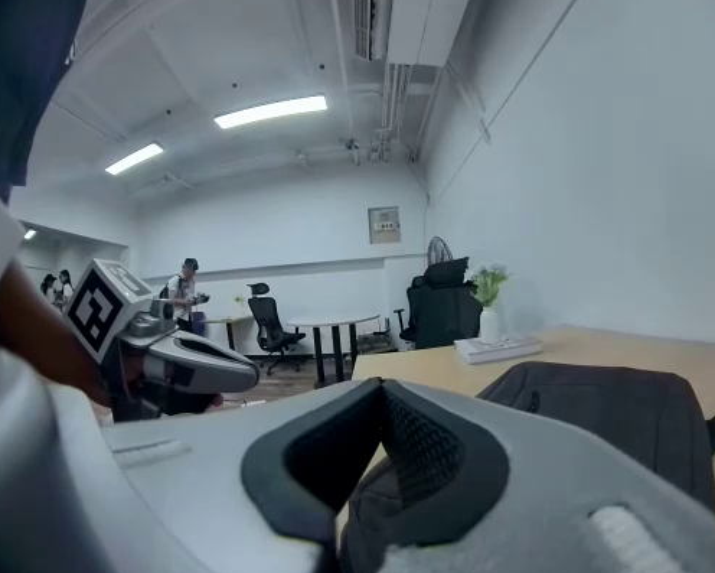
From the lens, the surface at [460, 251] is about 7 ft away.
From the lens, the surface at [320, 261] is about 10 ft away.
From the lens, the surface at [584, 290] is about 2 ft away.
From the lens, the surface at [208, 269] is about 10 ft away.
